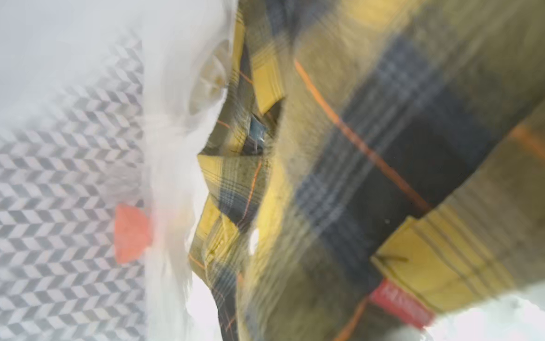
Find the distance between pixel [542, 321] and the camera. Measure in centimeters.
11.5 cm
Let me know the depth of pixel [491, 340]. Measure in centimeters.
12.7 cm
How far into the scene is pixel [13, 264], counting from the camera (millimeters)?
385 mm
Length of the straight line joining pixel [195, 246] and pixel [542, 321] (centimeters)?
28.5 cm
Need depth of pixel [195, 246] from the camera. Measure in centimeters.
33.4 cm
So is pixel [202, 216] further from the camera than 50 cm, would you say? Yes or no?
no
